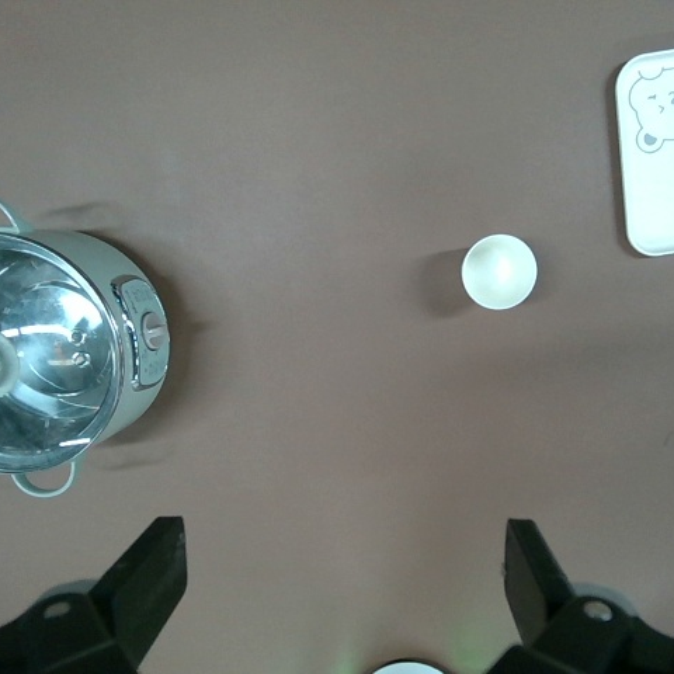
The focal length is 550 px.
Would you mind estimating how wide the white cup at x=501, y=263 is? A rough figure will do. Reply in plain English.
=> Maybe 8 cm.
